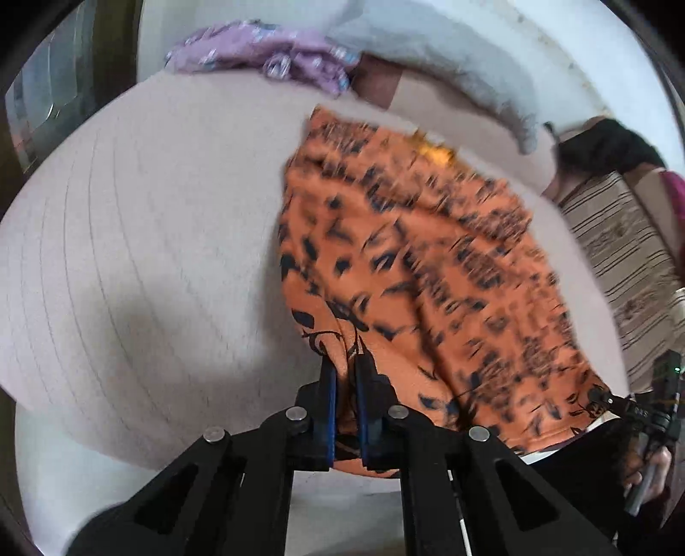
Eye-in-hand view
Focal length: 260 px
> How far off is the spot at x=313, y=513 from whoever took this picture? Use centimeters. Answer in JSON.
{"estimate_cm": 12.9}
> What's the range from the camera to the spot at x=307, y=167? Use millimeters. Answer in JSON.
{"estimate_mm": 263}
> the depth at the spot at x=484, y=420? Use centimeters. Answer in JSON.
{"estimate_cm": 17.7}
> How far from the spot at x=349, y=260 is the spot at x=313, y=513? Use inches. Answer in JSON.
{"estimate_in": 7.9}
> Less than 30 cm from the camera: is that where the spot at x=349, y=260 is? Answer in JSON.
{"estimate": true}
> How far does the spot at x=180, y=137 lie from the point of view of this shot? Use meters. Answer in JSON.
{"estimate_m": 0.253}
